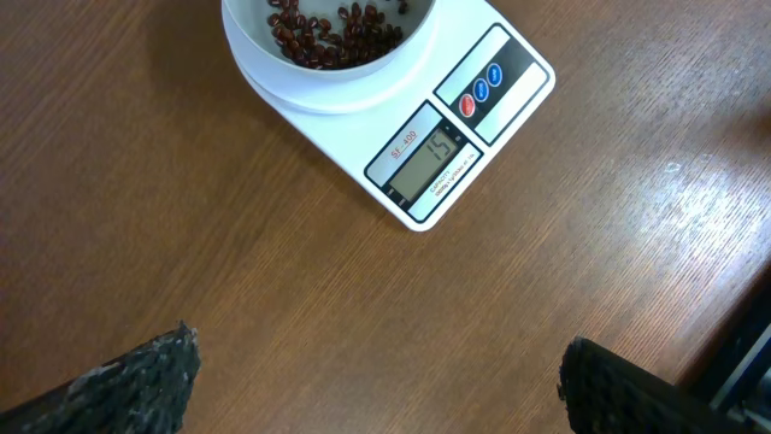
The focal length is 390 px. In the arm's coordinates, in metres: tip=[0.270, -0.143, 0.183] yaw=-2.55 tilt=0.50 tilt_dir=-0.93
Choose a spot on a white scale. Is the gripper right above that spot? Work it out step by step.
White scale: pixel (413, 130)
Spot straight below the gripper: (390, 274)
Error right in the image ≈ 0.014 m
Error up in the image ≈ 0.101 m
Image right, in the arm's axes = (cos(yaw), sin(yaw)) = (cos(-2.55), sin(-2.55)) = (-0.830, -0.558)
Image up, in the arm's axes = (-sin(yaw), cos(yaw)) = (0.558, -0.830)
Move = error right × image right + error up × image up = 0.014 × (-0.830, -0.558) + 0.101 × (0.558, -0.830) = (0.045, -0.092) m
New position = tip + move = (0.270, -0.143) + (0.045, -0.092) = (0.315, -0.235) m
Distance to move = √(0.045² + (-0.092)²) = 0.102 m
Lined up (within 0.02 m)? 0.102 ≥ 0.02, so no
